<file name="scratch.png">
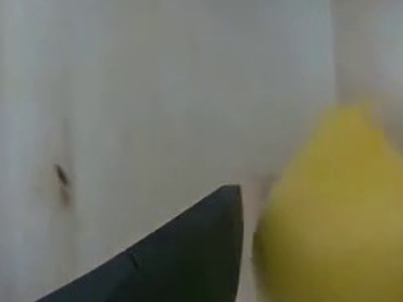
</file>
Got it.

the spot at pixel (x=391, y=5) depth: 12.5 cm
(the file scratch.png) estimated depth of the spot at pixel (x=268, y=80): 13.3 cm
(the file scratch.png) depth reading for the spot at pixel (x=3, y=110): 15.0 cm
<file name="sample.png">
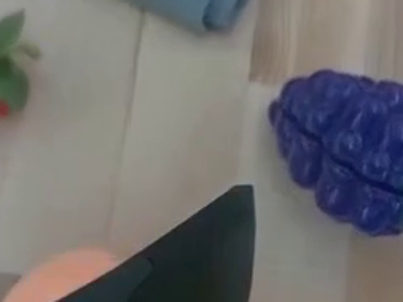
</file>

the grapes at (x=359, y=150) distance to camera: 14.4 cm
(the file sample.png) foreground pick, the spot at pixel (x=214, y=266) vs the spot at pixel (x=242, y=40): the spot at pixel (x=214, y=266)
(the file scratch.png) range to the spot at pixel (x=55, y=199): 14.8 cm
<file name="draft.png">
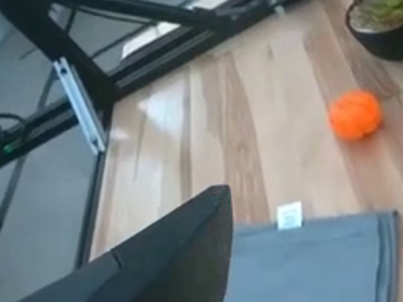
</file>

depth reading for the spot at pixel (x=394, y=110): 49.7 cm
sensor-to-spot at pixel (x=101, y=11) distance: 76.8 cm
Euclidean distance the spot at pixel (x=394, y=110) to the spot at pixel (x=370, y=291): 20.0 cm
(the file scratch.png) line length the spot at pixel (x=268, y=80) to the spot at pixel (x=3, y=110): 7.1 cm
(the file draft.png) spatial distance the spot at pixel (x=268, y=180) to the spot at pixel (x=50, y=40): 41.9 cm
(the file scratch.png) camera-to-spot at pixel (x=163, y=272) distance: 7.1 cm
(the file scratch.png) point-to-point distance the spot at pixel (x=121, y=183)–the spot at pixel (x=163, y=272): 7.4 cm
